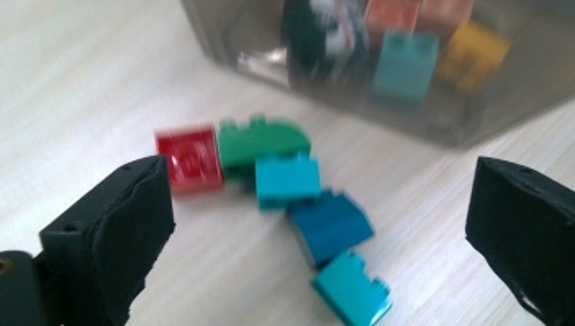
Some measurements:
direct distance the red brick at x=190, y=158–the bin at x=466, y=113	144 mm
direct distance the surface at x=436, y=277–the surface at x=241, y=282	105 mm
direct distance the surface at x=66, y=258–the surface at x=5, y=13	267 mm
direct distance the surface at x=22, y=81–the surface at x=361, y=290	239 mm
